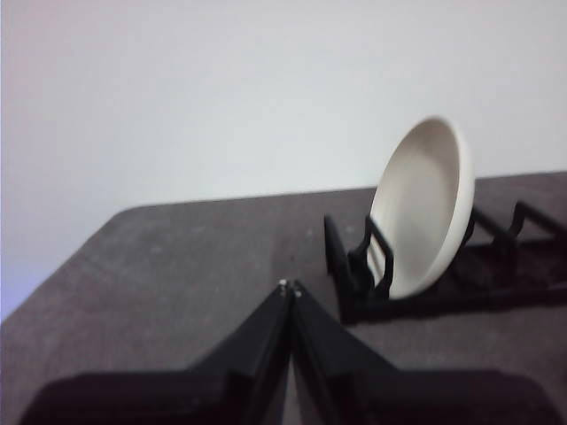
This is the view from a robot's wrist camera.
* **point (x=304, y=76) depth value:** 72.9 centimeters
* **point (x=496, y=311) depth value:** 42.1 centimeters
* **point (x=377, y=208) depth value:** 51.2 centimeters
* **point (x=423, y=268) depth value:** 39.7 centimeters
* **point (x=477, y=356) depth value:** 36.5 centimeters
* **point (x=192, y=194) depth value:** 80.2 centimeters
